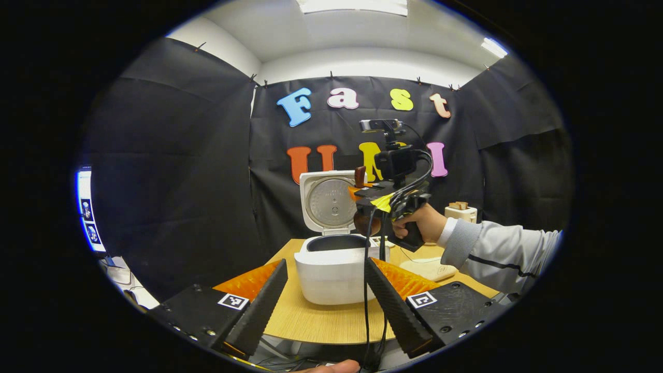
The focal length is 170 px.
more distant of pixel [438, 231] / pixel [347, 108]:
Pixel [347, 108]
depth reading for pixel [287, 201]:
107 centimetres
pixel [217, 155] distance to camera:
78 centimetres
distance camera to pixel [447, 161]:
108 centimetres
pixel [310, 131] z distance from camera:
107 centimetres
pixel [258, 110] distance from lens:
105 centimetres
